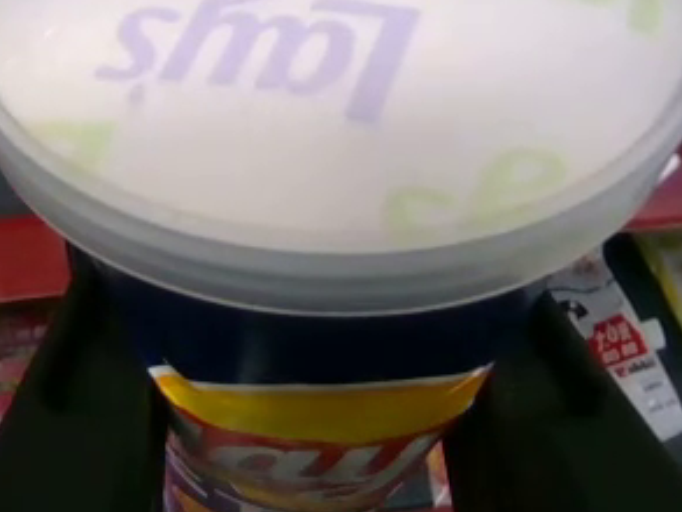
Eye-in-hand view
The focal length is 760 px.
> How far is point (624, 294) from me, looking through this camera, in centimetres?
approximately 85.7 centimetres
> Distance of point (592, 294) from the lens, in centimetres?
approximately 80.2 centimetres
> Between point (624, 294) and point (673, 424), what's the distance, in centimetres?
approximately 15.3 centimetres
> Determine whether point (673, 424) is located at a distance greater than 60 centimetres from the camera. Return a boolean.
true
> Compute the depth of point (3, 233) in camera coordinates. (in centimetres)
approximately 32.0 centimetres
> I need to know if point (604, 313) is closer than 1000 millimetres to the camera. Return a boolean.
true
